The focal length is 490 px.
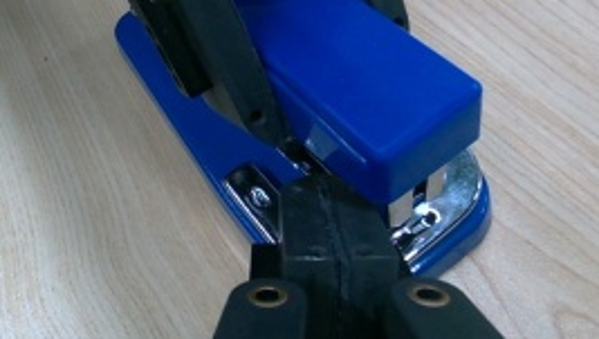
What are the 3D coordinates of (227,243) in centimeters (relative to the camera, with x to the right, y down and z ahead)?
(-2.0, 2.0, 13.3)

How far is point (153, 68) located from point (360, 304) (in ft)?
0.387

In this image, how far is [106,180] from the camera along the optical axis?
0.148 m

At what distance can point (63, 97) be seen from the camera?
0.555ft

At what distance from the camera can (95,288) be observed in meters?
0.129

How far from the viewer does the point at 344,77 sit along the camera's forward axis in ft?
0.272

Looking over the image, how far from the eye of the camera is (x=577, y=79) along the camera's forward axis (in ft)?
0.499

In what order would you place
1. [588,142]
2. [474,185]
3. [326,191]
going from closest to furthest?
[326,191]
[474,185]
[588,142]

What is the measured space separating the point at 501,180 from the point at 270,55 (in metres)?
0.079

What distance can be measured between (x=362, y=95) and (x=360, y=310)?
0.034 meters

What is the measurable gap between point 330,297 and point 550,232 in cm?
8.3

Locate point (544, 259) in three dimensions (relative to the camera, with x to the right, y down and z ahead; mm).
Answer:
(61, 22, 123)

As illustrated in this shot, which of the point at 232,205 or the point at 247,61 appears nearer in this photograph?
the point at 247,61

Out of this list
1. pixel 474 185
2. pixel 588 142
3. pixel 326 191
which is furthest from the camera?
pixel 588 142

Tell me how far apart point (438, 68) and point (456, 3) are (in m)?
0.108

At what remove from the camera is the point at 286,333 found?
56 millimetres

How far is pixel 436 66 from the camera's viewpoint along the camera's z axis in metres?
0.081

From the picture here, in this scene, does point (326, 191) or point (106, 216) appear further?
point (106, 216)

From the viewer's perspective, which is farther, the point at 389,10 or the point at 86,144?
the point at 86,144

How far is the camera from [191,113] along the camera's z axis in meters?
0.146

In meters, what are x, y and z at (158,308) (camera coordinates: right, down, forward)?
(-0.037, 0.036, 0.125)

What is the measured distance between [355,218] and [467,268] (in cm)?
6.1

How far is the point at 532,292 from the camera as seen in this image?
119mm
